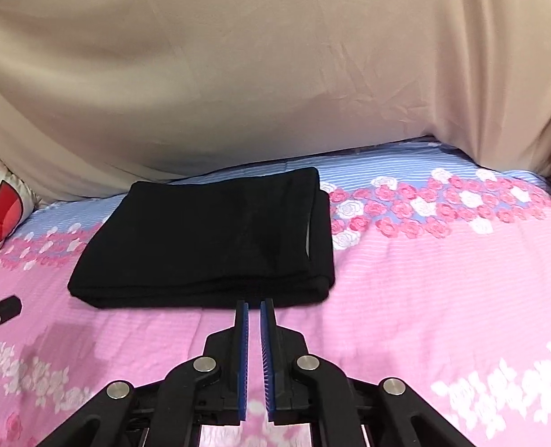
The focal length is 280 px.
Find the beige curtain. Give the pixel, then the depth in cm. column 251, row 73, 30.1cm
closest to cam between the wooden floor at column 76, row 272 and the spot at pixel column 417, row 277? I can't tell, because I don't see any wooden floor.
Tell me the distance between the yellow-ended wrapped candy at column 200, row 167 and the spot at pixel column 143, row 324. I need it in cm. I don't see the yellow-ended wrapped candy anywhere in the frame.
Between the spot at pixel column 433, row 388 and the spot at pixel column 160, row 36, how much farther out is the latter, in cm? Depth difference is 9.6cm.
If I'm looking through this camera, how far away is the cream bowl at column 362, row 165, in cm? I can't find the cream bowl in this picture.
